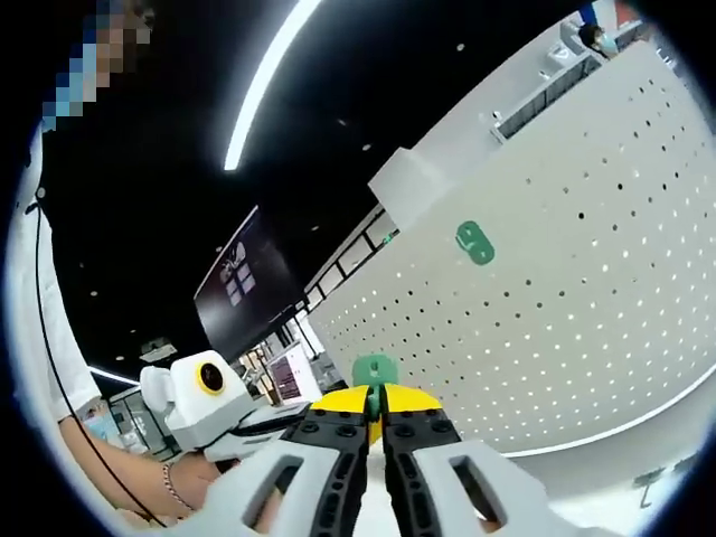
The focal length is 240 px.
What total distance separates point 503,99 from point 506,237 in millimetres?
2780

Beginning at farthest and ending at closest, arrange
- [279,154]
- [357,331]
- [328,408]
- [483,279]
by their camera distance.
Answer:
[279,154]
[357,331]
[483,279]
[328,408]

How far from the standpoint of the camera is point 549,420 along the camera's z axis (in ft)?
0.621

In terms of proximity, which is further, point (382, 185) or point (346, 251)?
point (346, 251)

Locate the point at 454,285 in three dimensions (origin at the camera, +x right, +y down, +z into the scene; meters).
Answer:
(0.089, 0.012, 0.242)

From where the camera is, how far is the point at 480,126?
6.755 feet

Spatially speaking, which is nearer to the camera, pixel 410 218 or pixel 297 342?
pixel 297 342

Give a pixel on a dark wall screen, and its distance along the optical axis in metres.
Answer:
(241, 280), 0.703 metres

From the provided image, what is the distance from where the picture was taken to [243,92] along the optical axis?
1.260m

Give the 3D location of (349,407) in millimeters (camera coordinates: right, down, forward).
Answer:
(-8, 51, 80)

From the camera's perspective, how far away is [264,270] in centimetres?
65.6

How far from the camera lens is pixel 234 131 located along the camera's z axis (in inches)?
48.63

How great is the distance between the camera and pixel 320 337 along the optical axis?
460mm

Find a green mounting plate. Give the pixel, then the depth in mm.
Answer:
[474, 242], 214 mm

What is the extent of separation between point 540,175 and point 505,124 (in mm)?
2160

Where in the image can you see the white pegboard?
(582, 291)

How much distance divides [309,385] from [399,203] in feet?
8.563

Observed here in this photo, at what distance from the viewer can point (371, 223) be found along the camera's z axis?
411.4 cm

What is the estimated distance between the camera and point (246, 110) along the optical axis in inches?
44.81

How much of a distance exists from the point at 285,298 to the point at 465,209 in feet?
1.798
